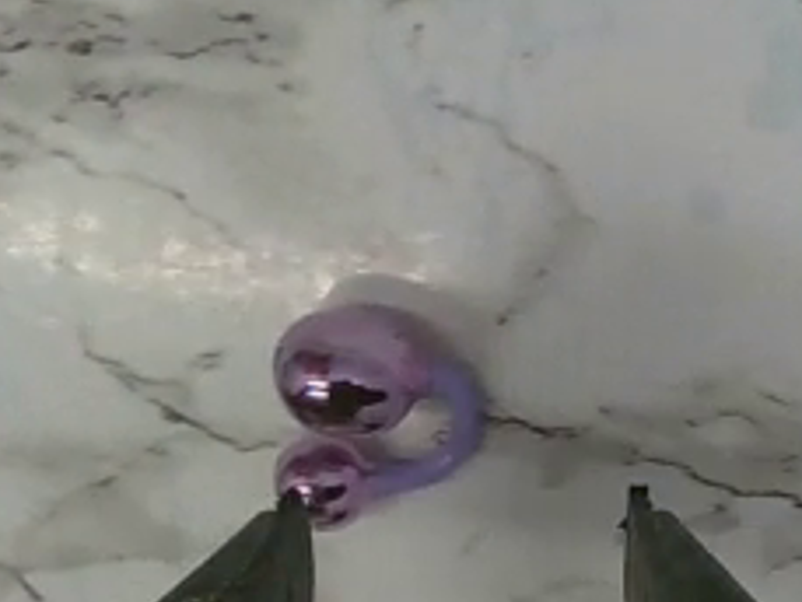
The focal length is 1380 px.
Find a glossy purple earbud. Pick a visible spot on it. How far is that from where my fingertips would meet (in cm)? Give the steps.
Where the fingertips would meet: at (464, 546), depth ≈ 14.9 cm
Glossy purple earbud: at (358, 365), depth ≈ 17.1 cm
Ahead = object depth - fingertip depth = 17.1 - 14.9 = 2.2 cm
Right of the fingertips ≈ -1.4 cm
Down from the fingertips ≈ -1.9 cm
Distance = sqrt(ahead^2 + right^2 + down^2) = sqrt(2.2^2 + (-1.4)^2 + (-1.9)^2) = 3.2 cm
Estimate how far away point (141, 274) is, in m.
0.180
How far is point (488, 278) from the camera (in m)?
0.172
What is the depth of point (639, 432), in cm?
17.5
